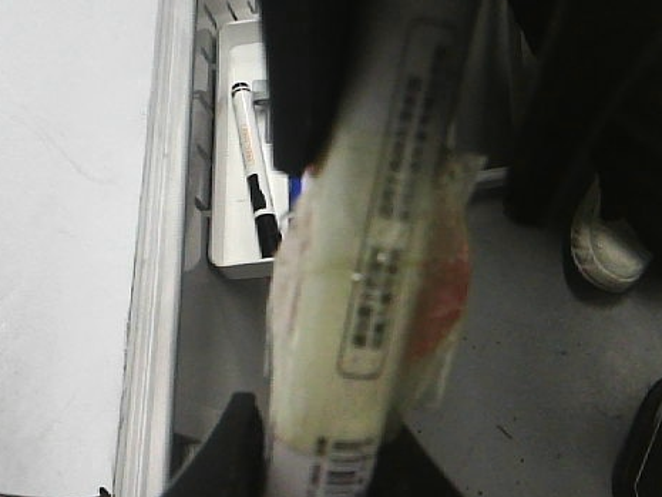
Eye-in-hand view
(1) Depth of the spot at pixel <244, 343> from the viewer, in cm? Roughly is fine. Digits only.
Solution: 48
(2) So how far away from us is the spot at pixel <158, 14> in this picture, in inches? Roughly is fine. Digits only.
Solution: 13
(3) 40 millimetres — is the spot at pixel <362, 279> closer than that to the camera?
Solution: Nope
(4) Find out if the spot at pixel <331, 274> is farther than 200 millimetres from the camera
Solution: Nope
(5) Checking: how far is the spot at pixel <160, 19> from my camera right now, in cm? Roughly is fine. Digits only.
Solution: 34
